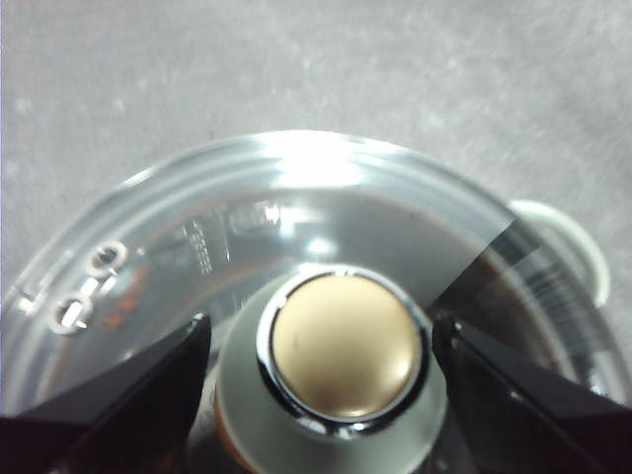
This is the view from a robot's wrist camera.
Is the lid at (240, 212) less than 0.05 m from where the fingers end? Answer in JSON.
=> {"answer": false}
